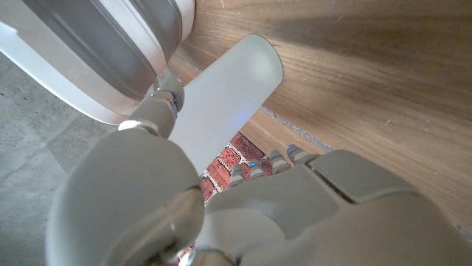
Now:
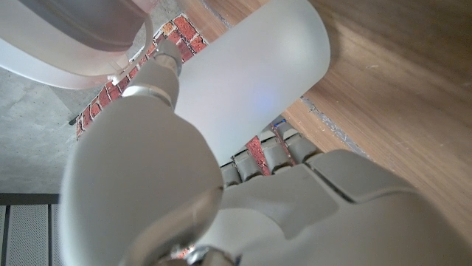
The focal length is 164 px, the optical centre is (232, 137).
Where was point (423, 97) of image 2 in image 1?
[331, 89]
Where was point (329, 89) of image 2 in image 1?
[289, 103]
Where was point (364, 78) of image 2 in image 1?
[303, 88]
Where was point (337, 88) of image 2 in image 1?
[293, 100]
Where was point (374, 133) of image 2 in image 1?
[324, 125]
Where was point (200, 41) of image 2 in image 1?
hidden
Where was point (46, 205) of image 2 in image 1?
out of view
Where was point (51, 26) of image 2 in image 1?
[104, 81]
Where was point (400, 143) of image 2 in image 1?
[338, 125]
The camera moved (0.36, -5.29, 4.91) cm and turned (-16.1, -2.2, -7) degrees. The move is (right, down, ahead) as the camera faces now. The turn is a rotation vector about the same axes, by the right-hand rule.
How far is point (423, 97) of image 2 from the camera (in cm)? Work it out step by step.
In image 1: (331, 89)
Lens distortion: small
With the camera's turn undone = (331, 89) rotated by (16.1, 2.2, 7) degrees = (362, 47)
Parallax in x = 362 − 423 = -61 px
Pixels from centre = 362 − 232 = 130 px
Depth = (focal length × move right − pixels from centre × move ahead) ÷ parallax = (164 × 0.36 − 130 × 4.91) ÷ (-61) = (59.04 − 638.3) ÷ (-61) = -579.26 ÷ (-61) = 9.5 cm
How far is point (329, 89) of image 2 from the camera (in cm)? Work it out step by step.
In image 1: (289, 103)
Lens distortion: small
With the camera's turn undone = (289, 103) rotated by (16.1, 2.2, 7) degrees = (310, 59)
Parallax in y = 59 − 89 = -30 px
Pixels from centre = 59 − 137 = -78 px
Depth = (focal length × move down − pixels from centre × move ahead) ÷ parallax = (164 × (-5.29) − (-78) × 4.91) ÷ (-30) = (-867.56 − (-382.98)) ÷ (-30) = -484.58 ÷ (-30) = 16.2 cm
